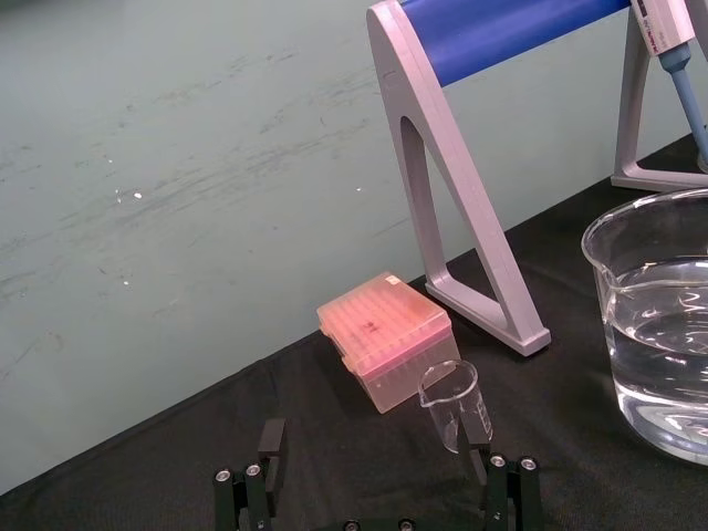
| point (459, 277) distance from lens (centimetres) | 43 |
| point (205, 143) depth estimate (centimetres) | 58 |
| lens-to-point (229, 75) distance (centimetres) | 57 |
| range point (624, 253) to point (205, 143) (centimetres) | 52 |
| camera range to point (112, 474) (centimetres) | 36 |
